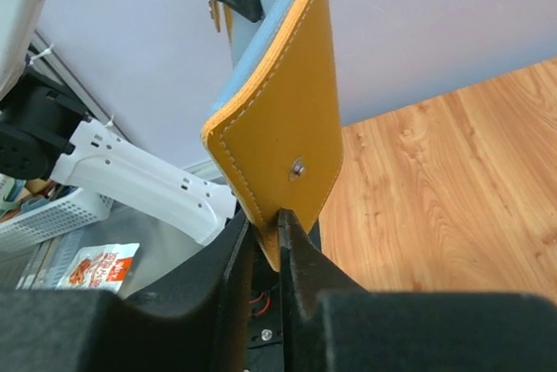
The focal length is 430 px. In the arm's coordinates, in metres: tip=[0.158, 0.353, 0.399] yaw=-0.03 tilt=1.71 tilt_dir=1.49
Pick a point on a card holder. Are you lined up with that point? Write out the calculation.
Card holder: at (279, 136)
Where the gripper would land, going straight down: (267, 219)
Gap right in the picture ≈ 0.015 m
Gap up in the picture ≈ 0.006 m
Picture right, in the arm's axes = (cos(yaw), sin(yaw)) = (cos(-0.03), sin(-0.03)) = (1.000, -0.030)
Picture up, in the arm's axes = (-sin(yaw), cos(yaw)) = (0.030, 1.000)
Move = gap right × picture right + gap up × picture up = 0.015 × (1.000, -0.030) + 0.006 × (0.030, 1.000) = (0.015, 0.006) m
Goal = tip + move = (0.158, 0.353) + (0.015, 0.006) = (0.173, 0.359) m
Length of the move = √(0.015² + 0.006²) = 0.016 m
Lined up (within 0.02 m)? 0.016 < 0.02, so yes
